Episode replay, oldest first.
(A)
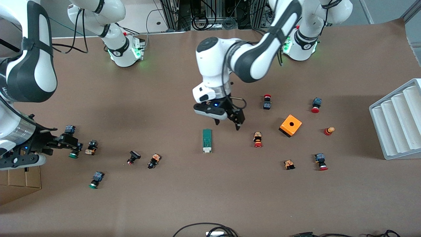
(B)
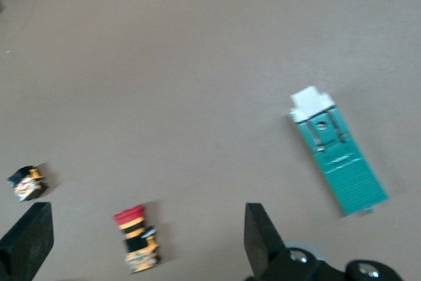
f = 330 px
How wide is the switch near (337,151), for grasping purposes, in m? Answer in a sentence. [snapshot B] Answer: For the switch near (337,151), the width is 0.044 metres.
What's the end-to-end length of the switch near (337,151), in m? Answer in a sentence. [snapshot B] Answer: The estimate for the length of the switch near (337,151) is 0.135 metres.
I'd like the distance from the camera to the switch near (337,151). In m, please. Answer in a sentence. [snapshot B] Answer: The distance between the lens and the switch near (337,151) is 0.329 metres.
